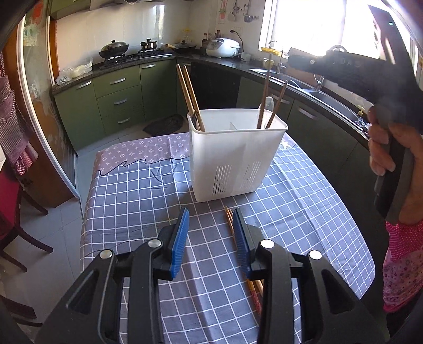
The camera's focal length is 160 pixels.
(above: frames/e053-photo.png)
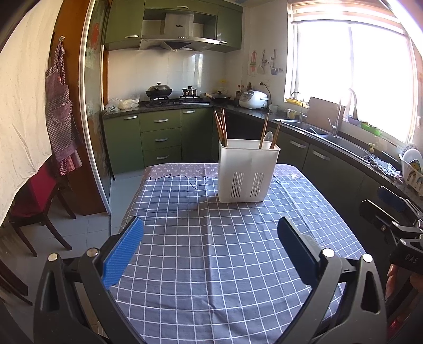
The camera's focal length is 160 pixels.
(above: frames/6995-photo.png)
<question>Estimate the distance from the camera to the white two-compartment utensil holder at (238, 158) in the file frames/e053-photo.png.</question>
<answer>About 0.236 m</answer>
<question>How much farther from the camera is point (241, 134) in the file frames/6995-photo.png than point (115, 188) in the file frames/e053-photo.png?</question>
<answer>1.182 m</answer>
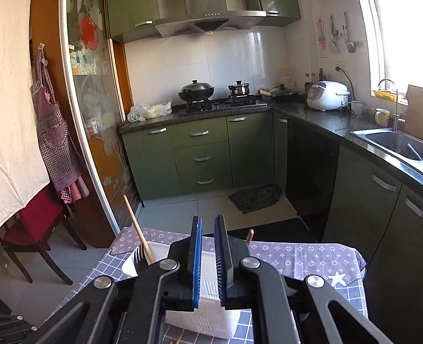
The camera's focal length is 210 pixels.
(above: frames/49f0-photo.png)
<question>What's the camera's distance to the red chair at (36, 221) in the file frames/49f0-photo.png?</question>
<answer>About 0.942 m</answer>
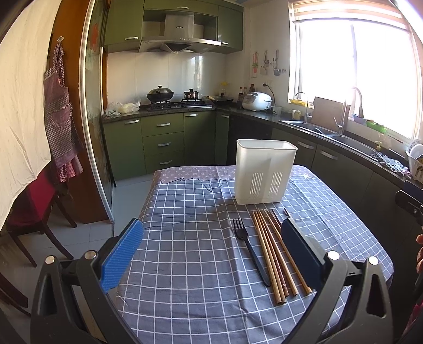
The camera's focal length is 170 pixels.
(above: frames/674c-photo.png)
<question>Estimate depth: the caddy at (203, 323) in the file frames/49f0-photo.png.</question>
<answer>About 0.227 m</answer>
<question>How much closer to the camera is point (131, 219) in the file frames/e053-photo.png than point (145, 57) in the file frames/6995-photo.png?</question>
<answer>1.345 m</answer>
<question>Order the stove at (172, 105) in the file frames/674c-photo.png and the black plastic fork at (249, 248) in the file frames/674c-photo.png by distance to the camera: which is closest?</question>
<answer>The black plastic fork</answer>
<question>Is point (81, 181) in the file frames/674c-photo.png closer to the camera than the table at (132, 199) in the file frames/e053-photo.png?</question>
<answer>No</answer>
